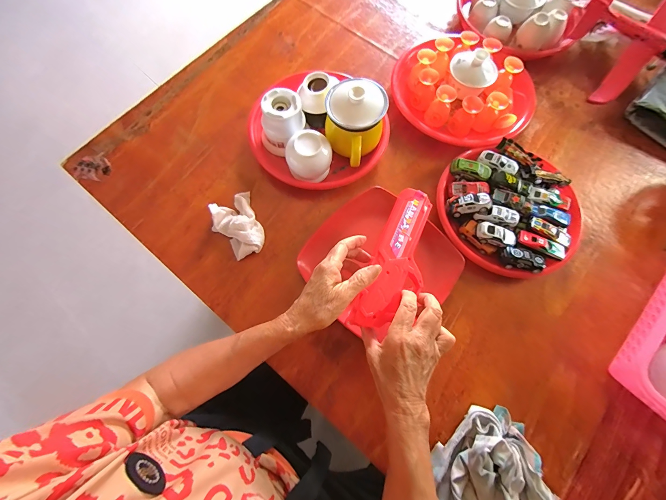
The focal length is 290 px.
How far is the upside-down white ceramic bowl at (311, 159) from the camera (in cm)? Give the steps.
Edge pixels: (308, 129), (308, 182)
Real size ~ 8.7 cm
Size in pixels = 182 - 129 = 53 px
Distance = focal length * real size / size in pixels = 290 * 8.7 / 53 = 47.6 cm
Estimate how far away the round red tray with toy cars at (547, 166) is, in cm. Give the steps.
Edge pixels: (436, 211), (581, 211)
Real size ~ 23.4 cm
Size in pixels = 581 - 436 = 145 px
Distance = focal length * real size / size in pixels = 290 * 23.4 / 145 = 46.8 cm
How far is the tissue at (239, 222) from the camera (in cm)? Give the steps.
Edge pixels: (236, 193), (258, 252)
Real size ~ 10.0 cm
Size in pixels = sqrt((258 - 236)**2 + (252 - 193)**2) = 63 px
Distance = focal length * real size / size in pixels = 290 * 10.0 / 63 = 46.0 cm
